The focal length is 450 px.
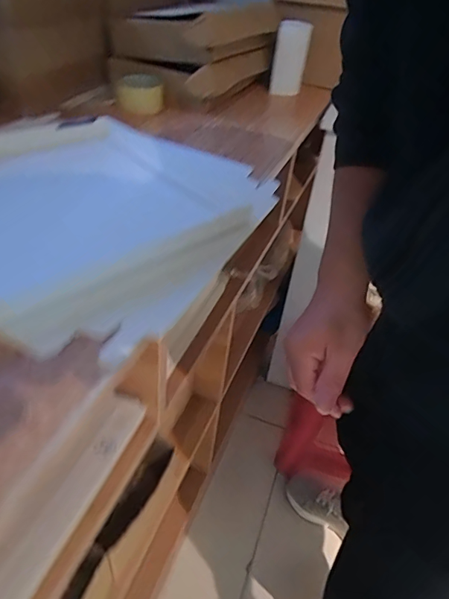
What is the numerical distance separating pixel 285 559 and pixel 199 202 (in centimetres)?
119.4

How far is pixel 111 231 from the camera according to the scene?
68.4 cm

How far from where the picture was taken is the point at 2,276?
1.978 feet

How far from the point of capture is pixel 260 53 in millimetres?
943

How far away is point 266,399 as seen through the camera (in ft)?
4.759

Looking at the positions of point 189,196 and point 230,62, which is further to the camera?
point 230,62

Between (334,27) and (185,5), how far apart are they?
1.133ft

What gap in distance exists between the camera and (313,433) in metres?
1.129

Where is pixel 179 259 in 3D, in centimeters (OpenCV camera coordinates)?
(-4.9, -4.4, 49.4)

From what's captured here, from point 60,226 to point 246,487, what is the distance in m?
0.870

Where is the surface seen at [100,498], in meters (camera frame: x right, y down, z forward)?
(-0.123, 0.197, 0.447)

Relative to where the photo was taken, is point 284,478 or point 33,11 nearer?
point 33,11

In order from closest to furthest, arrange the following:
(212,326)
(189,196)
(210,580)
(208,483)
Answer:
1. (212,326)
2. (189,196)
3. (210,580)
4. (208,483)

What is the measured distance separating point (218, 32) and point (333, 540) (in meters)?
1.113

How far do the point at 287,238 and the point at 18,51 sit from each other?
0.840m

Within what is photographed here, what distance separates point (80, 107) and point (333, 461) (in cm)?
101.8

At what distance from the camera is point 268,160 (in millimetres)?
719

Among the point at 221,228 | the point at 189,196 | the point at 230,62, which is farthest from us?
the point at 230,62

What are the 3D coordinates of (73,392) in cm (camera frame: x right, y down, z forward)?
(-11.4, 7.0, 34.2)

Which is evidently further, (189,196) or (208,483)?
(208,483)

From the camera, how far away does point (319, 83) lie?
1.032 meters

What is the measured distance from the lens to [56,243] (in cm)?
63.6

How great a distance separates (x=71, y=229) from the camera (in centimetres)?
64.4
